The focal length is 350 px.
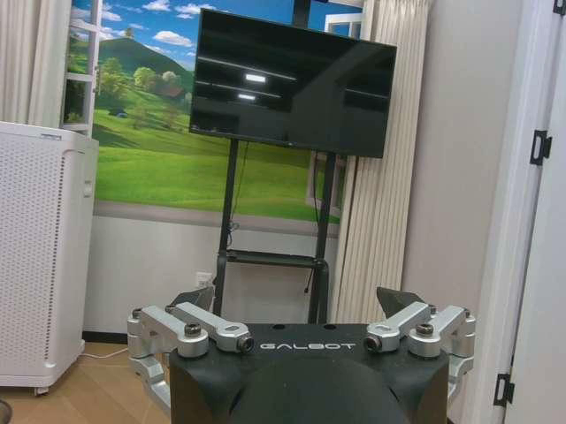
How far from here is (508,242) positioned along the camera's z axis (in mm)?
1251

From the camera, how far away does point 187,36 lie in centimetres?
179.3

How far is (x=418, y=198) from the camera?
183.0 centimetres

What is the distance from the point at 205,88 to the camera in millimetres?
1564

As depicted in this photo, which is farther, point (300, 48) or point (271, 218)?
point (271, 218)

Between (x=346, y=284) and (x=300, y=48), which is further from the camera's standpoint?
(x=346, y=284)

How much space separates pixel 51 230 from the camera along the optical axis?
1.288 m

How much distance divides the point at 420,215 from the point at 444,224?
19.3 cm

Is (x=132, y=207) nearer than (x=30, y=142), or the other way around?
(x=30, y=142)

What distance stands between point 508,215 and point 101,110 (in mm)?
1902

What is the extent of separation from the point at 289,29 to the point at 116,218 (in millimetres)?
1285

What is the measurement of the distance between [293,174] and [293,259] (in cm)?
46.9

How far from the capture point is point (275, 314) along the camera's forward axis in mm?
1963

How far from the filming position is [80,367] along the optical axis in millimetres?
1592

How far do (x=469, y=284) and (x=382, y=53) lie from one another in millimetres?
1147

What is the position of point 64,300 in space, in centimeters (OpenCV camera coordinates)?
(-86.1, 34.5, 137.2)

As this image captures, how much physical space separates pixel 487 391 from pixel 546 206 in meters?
0.732

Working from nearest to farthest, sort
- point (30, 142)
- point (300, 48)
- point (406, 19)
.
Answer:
point (30, 142) < point (300, 48) < point (406, 19)

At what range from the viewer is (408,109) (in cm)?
182.8

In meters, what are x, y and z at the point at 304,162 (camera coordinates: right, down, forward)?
(0.141, -0.288, 1.919)

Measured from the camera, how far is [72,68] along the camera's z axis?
5.677 feet

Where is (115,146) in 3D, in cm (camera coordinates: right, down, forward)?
(-85.0, -35.8, 178.5)

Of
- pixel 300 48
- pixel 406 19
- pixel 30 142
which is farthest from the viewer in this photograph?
pixel 406 19
